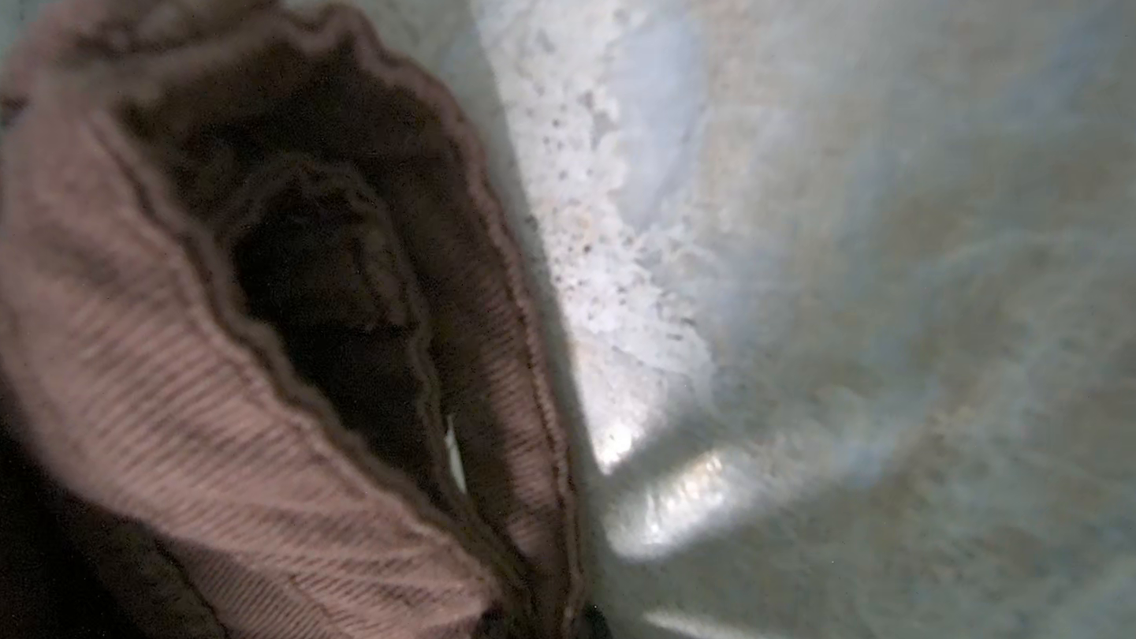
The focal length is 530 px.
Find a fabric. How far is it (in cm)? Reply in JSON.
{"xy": [177, 332], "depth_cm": 5.4}
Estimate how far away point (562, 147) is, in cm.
6.3
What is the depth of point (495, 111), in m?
0.066
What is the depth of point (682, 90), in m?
0.054
